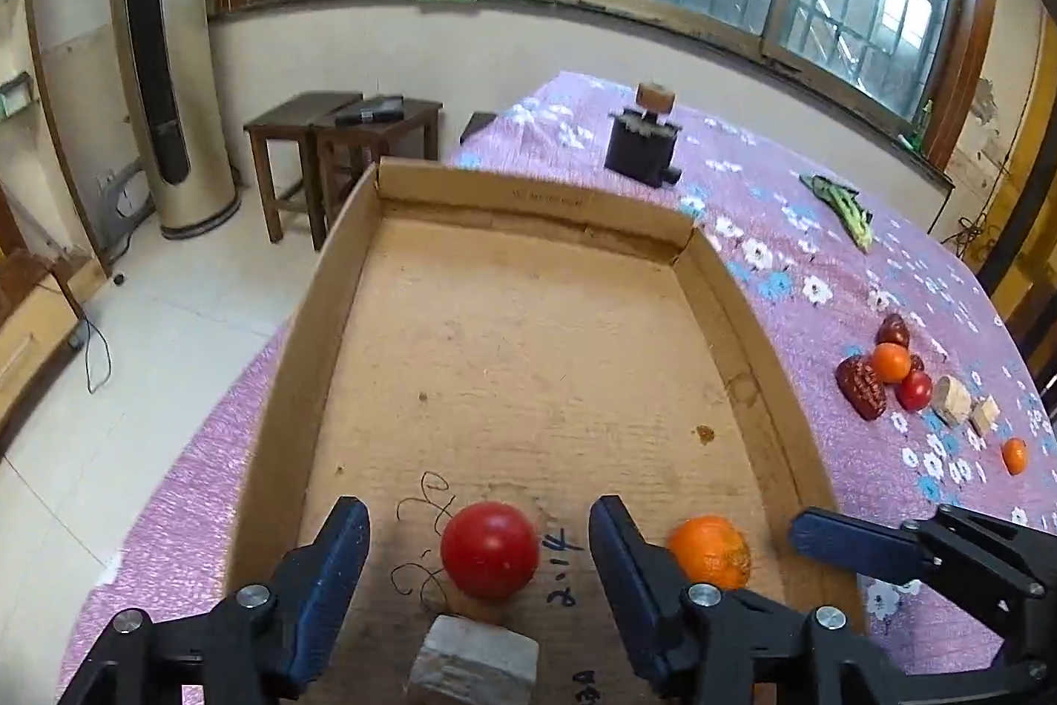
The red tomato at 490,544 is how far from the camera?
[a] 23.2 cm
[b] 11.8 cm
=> [b] 11.8 cm
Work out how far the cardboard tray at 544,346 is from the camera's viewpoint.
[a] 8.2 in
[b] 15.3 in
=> [a] 8.2 in
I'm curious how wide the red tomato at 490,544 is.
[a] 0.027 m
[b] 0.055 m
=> [a] 0.027 m
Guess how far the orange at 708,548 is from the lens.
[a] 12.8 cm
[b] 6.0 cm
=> [a] 12.8 cm
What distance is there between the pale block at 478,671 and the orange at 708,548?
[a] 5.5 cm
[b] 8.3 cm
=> [b] 8.3 cm
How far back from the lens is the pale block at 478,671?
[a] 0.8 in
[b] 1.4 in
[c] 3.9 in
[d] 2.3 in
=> [c] 3.9 in
